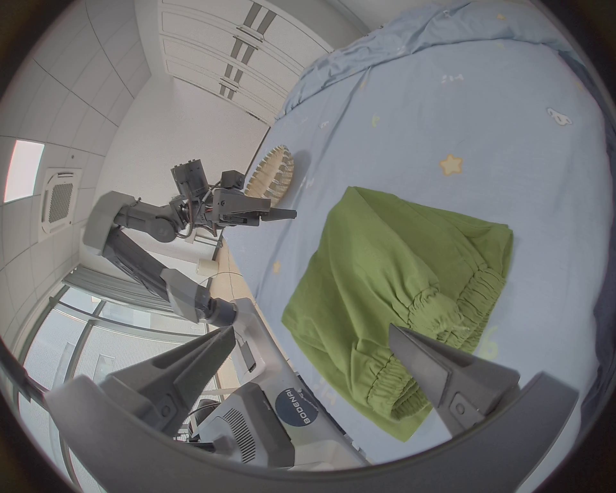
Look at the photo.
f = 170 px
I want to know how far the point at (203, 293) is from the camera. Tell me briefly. The estimated depth of the point at (203, 293) from the camera is 41.0 cm.
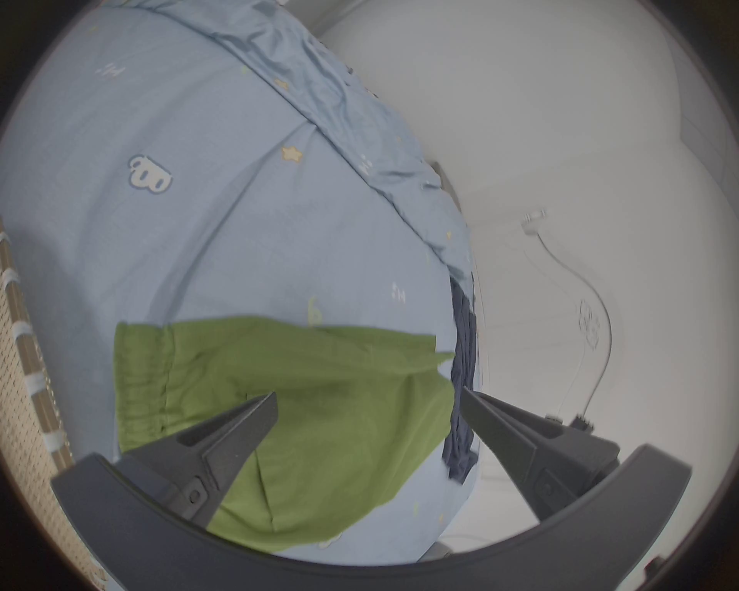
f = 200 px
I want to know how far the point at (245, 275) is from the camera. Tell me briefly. The estimated depth of the point at (245, 275) from the camera is 17.4 cm.
